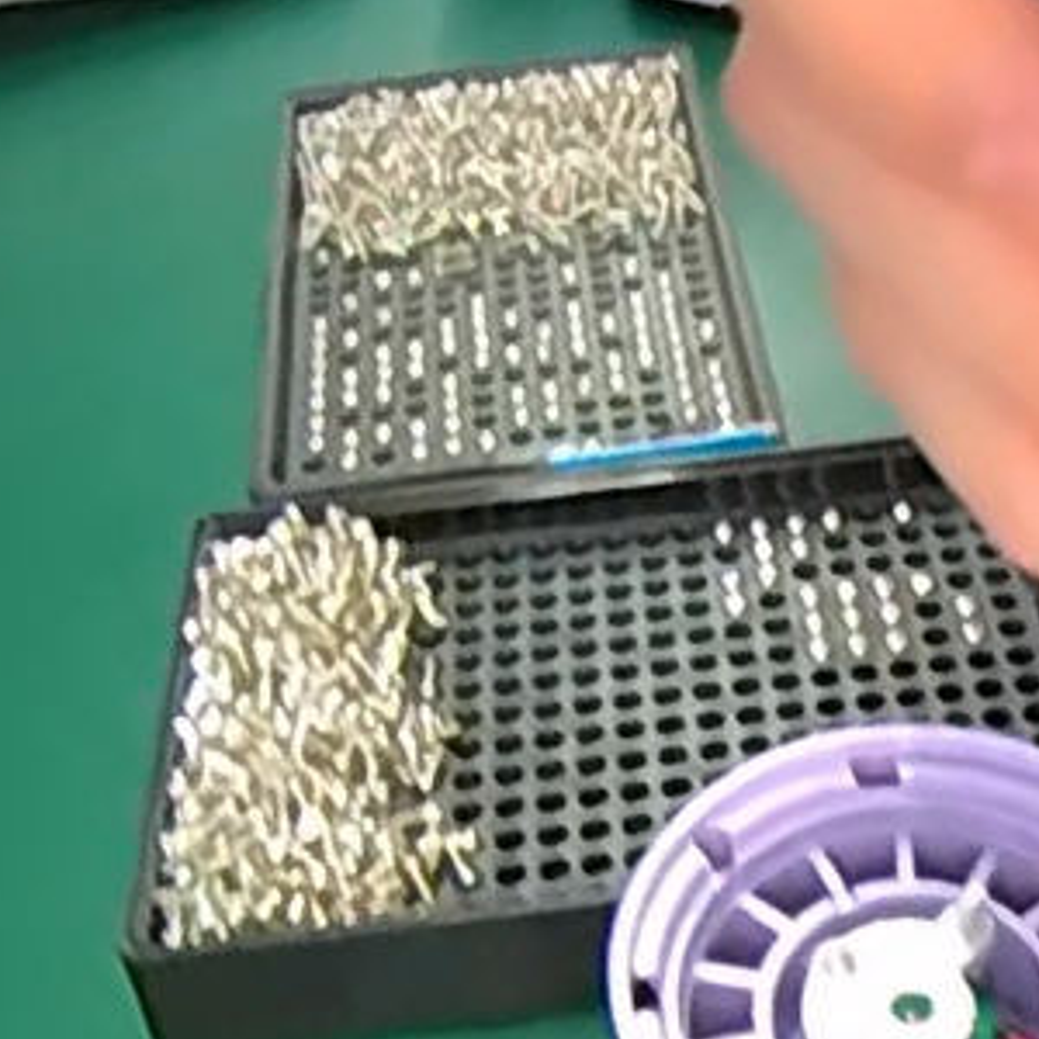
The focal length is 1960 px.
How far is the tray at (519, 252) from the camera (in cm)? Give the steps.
Endpoints: (259, 401), (779, 398)
Physical span ≈ 9.7 cm
Span in the image = sqrt((779 - 259)^2 + (401 - 398)^2) = 520 px
Distance = focal length * physical span / span in the image = 1960 * 9.7 / 520 = 36.6 cm
